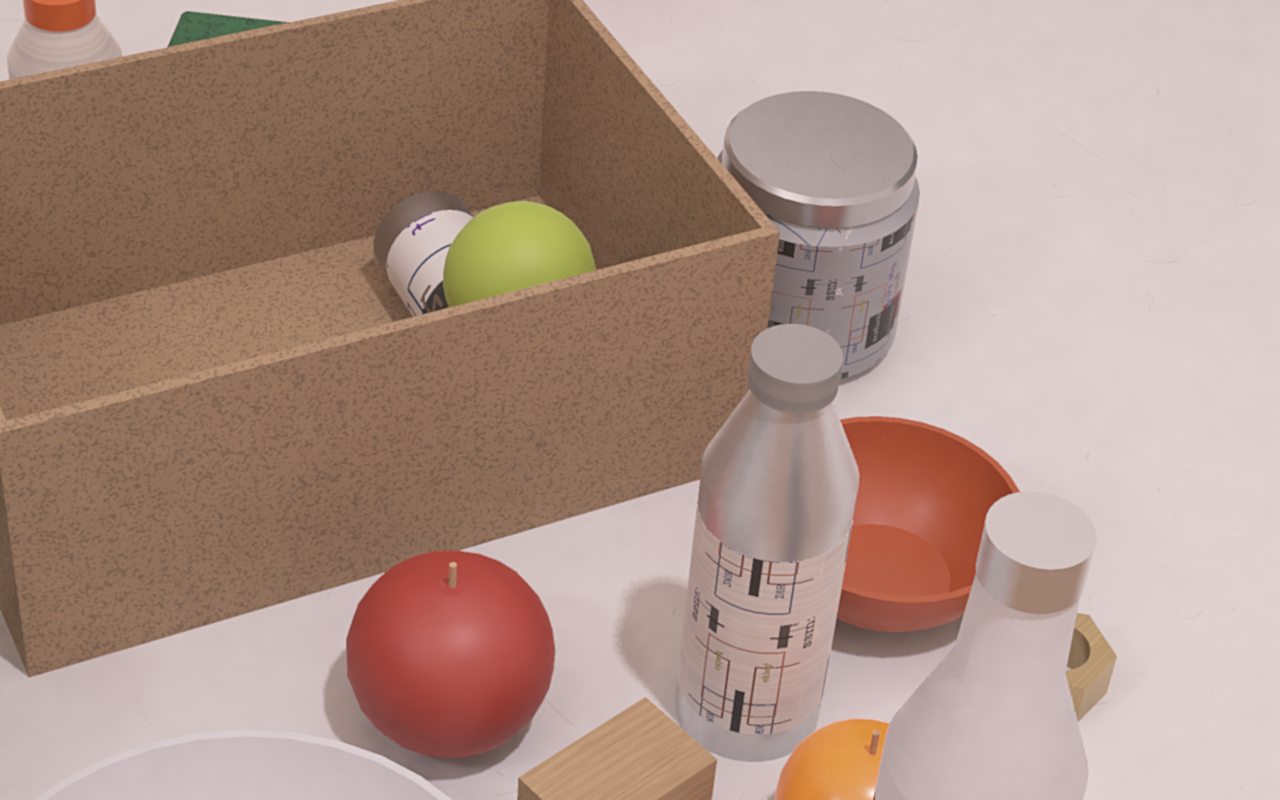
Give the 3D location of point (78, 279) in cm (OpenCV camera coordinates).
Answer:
(-23.7, -5.1, 106.4)

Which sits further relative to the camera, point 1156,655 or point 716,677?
point 1156,655

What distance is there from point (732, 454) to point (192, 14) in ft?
1.545

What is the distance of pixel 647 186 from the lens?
1041 mm

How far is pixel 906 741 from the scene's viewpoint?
72.6cm

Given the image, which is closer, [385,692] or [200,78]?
[385,692]

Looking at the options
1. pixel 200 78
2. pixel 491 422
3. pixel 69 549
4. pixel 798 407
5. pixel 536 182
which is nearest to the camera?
pixel 798 407

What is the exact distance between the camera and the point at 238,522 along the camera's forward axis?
0.917m

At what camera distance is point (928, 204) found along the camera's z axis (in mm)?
1175

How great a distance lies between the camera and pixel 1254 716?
3.100ft

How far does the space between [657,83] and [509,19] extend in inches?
6.54

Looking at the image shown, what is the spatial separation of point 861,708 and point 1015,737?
0.233 metres

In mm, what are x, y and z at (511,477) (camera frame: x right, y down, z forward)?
(-50, 30, 970)

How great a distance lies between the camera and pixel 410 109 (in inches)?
42.86

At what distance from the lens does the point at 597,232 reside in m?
1.102

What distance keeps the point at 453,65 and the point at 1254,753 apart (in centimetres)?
44.0

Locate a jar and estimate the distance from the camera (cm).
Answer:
[831,213], 100.9 cm

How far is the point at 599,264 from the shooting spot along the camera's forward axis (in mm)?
1109
